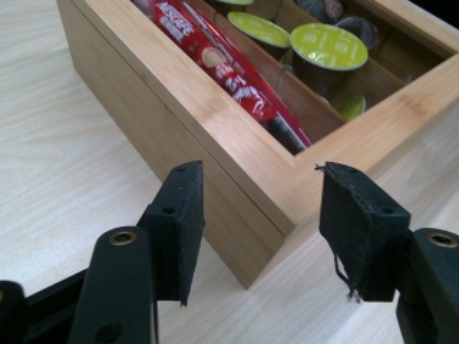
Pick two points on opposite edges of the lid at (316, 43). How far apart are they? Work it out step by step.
Actual size ≈ 5.4 cm
Endpoints: (289, 37), (367, 56)
Size in pixels = √((367 - 289)² + (56 - 37)²) = 80 px
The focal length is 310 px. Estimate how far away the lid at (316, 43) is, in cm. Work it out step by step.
Distance from the camera = focal length × actual size / size in pixels = 310 × 5.4 / 80 = 20.9 cm
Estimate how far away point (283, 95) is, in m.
0.20
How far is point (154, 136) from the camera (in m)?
0.19
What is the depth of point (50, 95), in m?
0.24
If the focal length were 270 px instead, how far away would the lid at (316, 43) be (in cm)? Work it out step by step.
Distance from the camera = focal length × actual size / size in pixels = 270 × 5.4 / 80 = 18.2 cm
